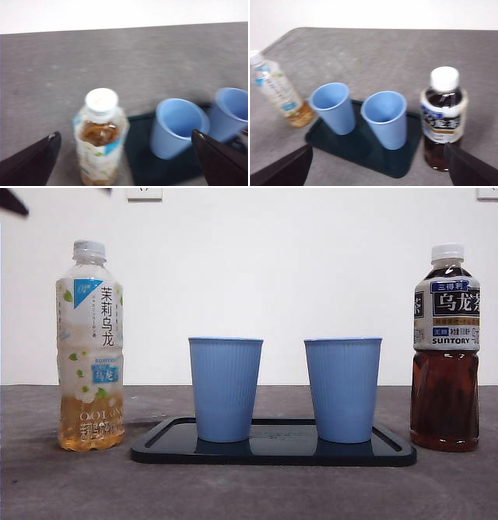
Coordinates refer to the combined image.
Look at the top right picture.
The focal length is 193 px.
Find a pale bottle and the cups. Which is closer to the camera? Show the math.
Pale bottle: pixel (277, 92), depth ≈ 42.3 cm
Cups: pixel (332, 108), depth ≈ 38.2 cm
Compare the depths: 38.2 < 42.3
Closer to the camera: cups
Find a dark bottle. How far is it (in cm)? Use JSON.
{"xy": [443, 118], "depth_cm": 25.9}
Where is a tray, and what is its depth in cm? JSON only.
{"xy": [366, 150], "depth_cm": 42.3}
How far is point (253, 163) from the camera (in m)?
0.46
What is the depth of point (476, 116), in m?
0.44
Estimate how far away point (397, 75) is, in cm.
58.9
